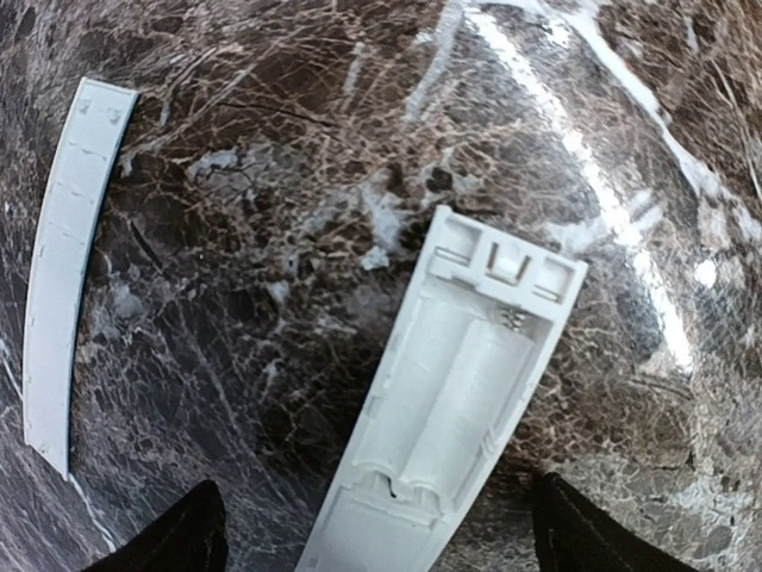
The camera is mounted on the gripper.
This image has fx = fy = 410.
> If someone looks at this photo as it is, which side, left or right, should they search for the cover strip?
left
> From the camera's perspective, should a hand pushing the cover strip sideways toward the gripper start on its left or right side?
left
